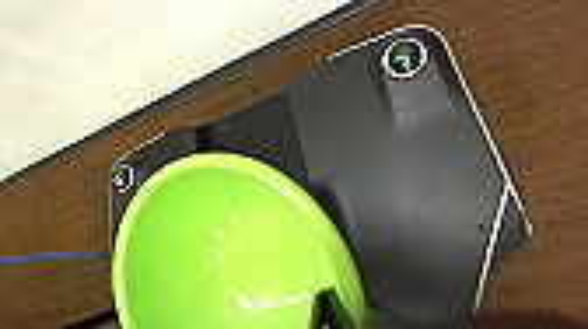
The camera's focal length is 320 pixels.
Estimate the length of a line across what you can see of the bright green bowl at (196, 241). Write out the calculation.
Actual size ≈ 10.4 cm
Edge pixels: (117, 241), (341, 241)
Size in pixels = 341 - 117 = 224 px
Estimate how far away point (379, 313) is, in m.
0.137
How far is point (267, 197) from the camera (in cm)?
16.2
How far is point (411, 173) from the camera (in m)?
0.403
